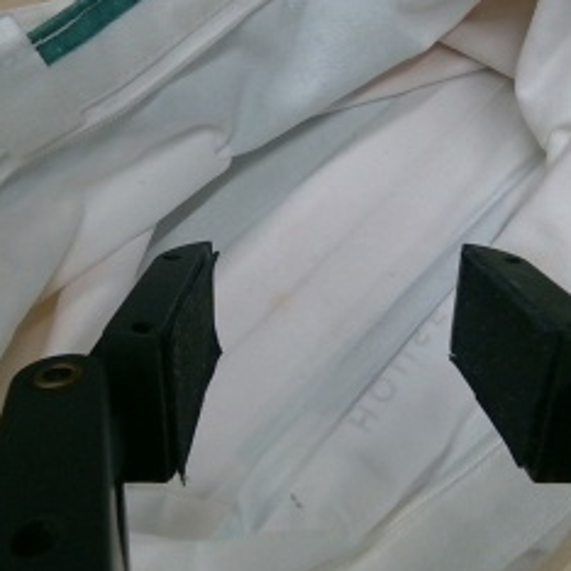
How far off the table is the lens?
8.1 in

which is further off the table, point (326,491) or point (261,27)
point (261,27)

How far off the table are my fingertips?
3.9 in

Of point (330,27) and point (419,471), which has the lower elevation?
point (419,471)

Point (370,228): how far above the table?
0.0 in

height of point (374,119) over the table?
0.0 in

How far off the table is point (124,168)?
1.8 in

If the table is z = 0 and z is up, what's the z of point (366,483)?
1.0 in

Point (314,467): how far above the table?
0.9 in

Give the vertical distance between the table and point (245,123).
1.3 in

